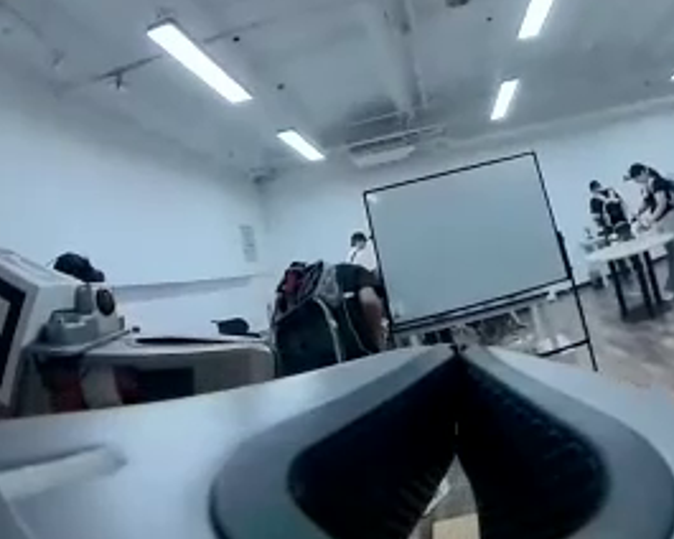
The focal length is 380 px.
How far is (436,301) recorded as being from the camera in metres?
2.546

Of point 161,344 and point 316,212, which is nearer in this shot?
point 161,344

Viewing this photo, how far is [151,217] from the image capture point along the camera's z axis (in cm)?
445.6

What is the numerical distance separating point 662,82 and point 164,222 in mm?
7530

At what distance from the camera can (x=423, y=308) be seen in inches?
101.43

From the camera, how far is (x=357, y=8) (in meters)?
3.009

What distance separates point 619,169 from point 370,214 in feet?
14.337

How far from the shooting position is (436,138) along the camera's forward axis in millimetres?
5393

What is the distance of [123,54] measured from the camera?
3155 mm

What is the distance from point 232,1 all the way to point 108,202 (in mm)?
2351

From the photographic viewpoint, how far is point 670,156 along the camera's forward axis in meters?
4.217

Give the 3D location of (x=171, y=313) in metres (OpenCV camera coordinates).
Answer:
(-1.872, 0.538, 4.594)

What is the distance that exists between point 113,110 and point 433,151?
13.516 ft

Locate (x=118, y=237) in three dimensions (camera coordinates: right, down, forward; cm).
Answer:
(-226.2, -23.7, 402.3)

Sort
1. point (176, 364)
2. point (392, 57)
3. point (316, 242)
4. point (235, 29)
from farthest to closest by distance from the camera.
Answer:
point (316, 242) → point (392, 57) → point (235, 29) → point (176, 364)

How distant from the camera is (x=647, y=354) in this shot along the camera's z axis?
243.0cm

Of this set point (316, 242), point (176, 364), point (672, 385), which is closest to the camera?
point (176, 364)

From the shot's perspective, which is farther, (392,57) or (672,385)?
(392,57)

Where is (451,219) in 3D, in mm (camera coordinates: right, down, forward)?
(747, -316, 2480)

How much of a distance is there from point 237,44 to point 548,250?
325.7 centimetres

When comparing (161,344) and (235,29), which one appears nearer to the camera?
(161,344)

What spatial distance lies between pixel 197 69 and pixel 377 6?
1690 millimetres

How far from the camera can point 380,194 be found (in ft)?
8.591
